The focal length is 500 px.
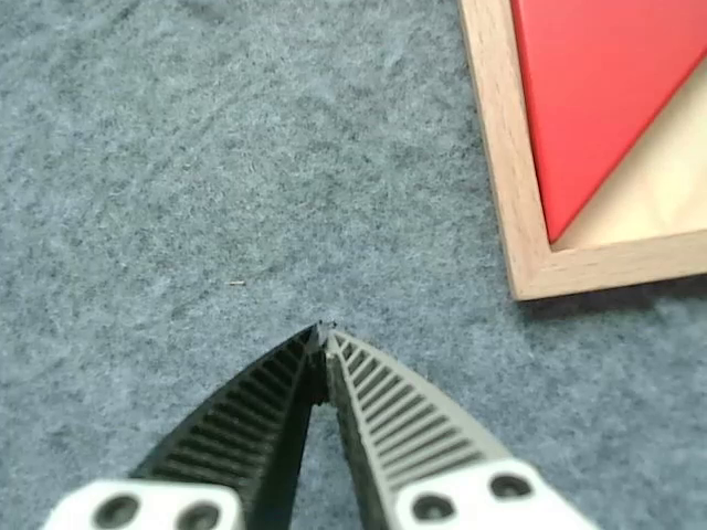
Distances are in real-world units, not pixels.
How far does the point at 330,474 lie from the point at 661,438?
8.1 cm

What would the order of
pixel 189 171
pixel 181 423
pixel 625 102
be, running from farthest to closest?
pixel 189 171 > pixel 625 102 > pixel 181 423

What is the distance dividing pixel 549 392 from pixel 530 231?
0.132 ft

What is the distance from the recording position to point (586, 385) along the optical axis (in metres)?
0.122

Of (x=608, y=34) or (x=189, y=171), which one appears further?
(x=189, y=171)

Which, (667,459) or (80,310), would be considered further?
(80,310)

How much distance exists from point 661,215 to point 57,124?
0.173m

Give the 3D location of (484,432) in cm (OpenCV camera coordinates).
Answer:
(2.3, 3.0, 8.8)

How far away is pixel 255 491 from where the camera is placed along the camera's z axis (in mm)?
80

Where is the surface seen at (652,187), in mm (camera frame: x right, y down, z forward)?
(71, -18, 119)

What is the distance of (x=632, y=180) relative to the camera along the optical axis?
120mm

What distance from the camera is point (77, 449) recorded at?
149mm

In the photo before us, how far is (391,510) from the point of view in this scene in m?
0.074

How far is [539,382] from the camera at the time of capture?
0.124 m

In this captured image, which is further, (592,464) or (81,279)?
(81,279)

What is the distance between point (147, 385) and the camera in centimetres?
14.6

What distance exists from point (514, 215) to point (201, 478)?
3.39 inches

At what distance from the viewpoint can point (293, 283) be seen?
0.138 metres

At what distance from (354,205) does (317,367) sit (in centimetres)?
4.4

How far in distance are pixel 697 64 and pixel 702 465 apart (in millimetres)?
92

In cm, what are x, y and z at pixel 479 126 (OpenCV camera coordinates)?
(3.3, -3.6, 13.0)

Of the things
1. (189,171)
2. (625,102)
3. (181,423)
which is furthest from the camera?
(189,171)

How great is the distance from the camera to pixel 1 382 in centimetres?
15.7
